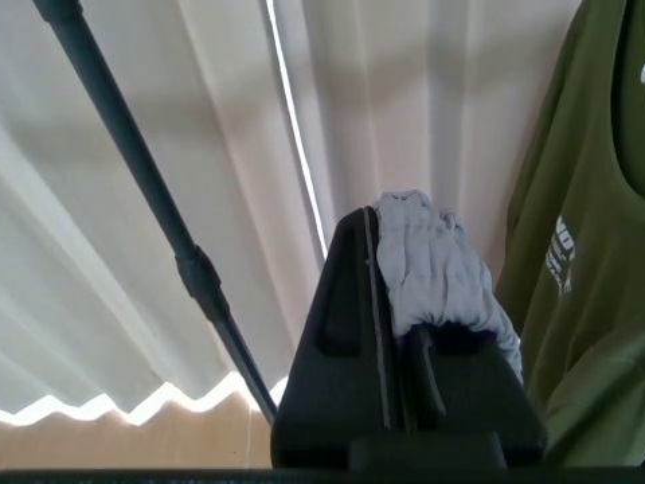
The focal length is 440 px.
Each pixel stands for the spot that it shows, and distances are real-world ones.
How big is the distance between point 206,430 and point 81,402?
33.2cm

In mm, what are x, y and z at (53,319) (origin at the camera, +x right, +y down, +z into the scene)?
(-504, 146, 835)

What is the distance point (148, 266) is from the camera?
29.86 inches

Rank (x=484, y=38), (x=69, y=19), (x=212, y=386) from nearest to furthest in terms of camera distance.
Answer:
(x=69, y=19) < (x=484, y=38) < (x=212, y=386)

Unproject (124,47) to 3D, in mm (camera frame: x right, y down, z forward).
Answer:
(-223, -220, 499)

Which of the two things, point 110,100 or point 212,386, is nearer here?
point 110,100

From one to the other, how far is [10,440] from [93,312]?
0.481m

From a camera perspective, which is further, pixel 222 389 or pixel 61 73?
pixel 222 389

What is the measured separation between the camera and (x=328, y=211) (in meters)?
0.684

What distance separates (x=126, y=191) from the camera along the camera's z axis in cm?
64.1

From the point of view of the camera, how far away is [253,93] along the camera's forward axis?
1.789 feet

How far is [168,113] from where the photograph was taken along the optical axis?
56.2 centimetres

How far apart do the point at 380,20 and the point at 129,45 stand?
0.942 feet

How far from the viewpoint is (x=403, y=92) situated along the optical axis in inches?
21.95

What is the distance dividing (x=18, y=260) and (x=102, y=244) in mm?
149

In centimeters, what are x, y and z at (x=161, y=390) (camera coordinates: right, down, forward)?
(-37.6, 35.2, 103.7)

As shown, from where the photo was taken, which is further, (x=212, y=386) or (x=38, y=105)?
(x=212, y=386)

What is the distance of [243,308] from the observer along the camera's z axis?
0.852 meters

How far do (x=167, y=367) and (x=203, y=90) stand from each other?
0.653 metres

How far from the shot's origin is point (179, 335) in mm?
908

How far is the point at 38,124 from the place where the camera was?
56.0 cm

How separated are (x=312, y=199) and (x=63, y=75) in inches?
13.68

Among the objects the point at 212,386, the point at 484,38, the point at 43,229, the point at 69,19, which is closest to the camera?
the point at 69,19
